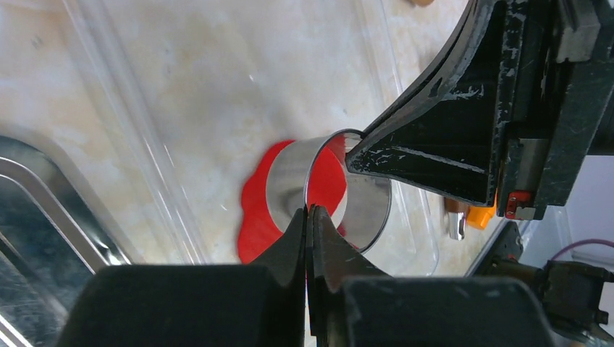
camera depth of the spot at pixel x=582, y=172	0.603 m.
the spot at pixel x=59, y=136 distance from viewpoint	0.176 m.
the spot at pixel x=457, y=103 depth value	0.131 m.
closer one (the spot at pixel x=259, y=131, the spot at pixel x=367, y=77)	The spot at pixel x=259, y=131.
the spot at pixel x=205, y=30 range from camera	0.220 m.
